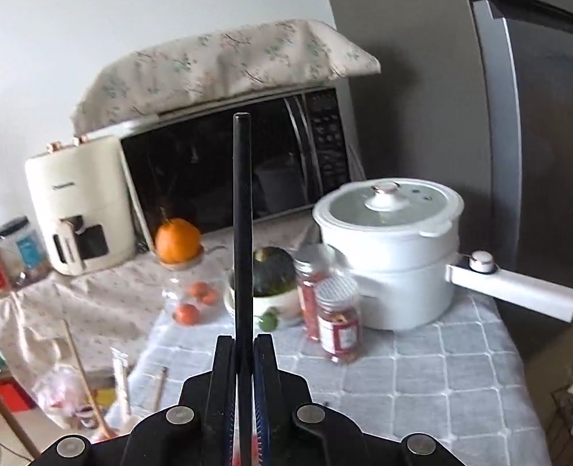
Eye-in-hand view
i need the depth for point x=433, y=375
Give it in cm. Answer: 42.5 cm
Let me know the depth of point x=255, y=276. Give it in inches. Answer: 22.7 in
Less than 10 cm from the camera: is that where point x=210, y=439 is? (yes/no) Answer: Yes
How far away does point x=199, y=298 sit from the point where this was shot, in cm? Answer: 66.8 cm
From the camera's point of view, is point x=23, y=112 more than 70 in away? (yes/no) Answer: No
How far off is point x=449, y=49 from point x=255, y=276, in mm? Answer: 551 mm
